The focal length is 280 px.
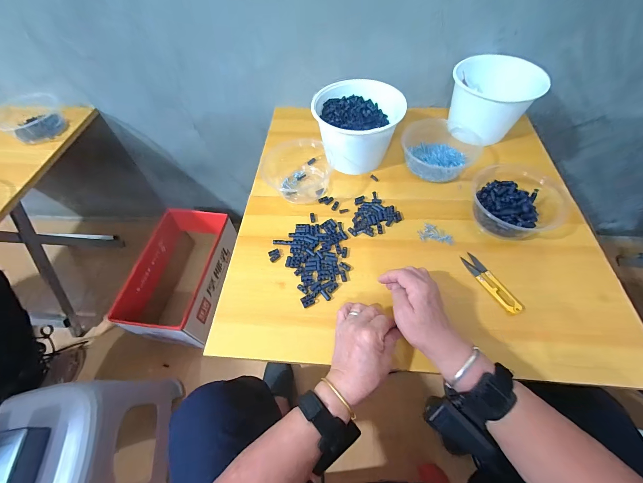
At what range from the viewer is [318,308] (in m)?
0.405

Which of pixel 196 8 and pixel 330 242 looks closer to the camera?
pixel 330 242

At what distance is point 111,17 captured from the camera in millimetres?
554

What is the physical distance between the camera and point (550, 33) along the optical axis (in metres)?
0.497

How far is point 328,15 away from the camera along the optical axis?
0.549 meters

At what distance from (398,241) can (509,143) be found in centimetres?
32.6

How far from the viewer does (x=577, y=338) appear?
353 millimetres

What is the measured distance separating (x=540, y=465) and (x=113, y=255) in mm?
1304

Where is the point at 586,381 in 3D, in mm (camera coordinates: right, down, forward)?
(311, 164, 324)

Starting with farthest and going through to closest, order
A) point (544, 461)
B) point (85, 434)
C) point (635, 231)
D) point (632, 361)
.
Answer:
1. point (635, 231)
2. point (85, 434)
3. point (632, 361)
4. point (544, 461)

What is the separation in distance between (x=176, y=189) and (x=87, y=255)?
0.552 m

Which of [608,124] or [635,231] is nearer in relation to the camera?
[608,124]

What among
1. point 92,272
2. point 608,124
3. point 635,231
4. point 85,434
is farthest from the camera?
point 92,272

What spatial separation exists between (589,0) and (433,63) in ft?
0.785

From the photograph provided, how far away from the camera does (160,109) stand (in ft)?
2.296

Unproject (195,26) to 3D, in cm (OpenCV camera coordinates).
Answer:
(-25.8, -43.9, 56.6)

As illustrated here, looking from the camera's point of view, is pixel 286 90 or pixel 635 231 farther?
pixel 635 231

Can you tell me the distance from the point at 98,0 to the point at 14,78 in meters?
0.382

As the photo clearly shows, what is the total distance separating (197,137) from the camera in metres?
0.771

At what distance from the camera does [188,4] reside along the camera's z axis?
536 millimetres

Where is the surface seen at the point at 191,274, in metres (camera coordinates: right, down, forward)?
(-0.457, 0.116, 0.973)

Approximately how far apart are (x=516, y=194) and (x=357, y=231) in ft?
0.845

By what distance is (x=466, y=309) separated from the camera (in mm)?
395
